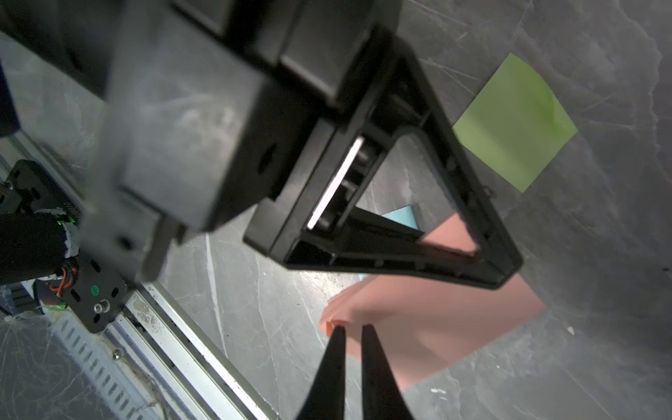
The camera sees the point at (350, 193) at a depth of 7.0 cm.
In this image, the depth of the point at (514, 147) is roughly 18.8 cm.
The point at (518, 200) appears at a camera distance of 18.8 cm.
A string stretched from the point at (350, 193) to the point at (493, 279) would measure 5.8 cm.
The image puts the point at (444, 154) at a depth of 6.7 cm.
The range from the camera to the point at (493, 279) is 8.2 cm.
